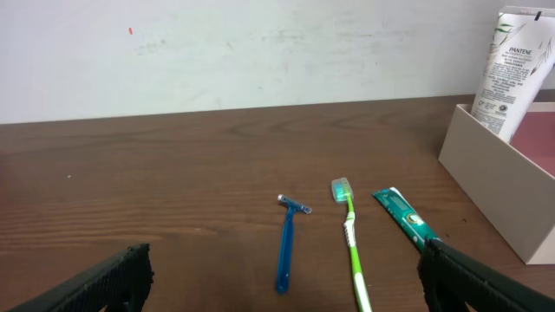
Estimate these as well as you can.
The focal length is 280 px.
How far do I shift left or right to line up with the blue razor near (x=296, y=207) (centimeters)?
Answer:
2.1 right
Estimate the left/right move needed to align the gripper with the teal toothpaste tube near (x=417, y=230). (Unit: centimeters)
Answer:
14.7 right
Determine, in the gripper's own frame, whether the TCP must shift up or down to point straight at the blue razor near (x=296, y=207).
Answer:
down
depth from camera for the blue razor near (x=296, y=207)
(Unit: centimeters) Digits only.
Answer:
34.9
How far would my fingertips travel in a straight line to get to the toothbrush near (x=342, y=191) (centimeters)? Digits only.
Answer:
27.6
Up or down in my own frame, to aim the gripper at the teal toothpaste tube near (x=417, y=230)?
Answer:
down
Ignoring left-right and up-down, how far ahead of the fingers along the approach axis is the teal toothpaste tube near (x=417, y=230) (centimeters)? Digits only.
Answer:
16.2
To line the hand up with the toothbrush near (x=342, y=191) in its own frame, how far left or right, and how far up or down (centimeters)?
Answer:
8.0 right / 12.5 down
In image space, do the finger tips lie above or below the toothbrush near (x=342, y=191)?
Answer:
below
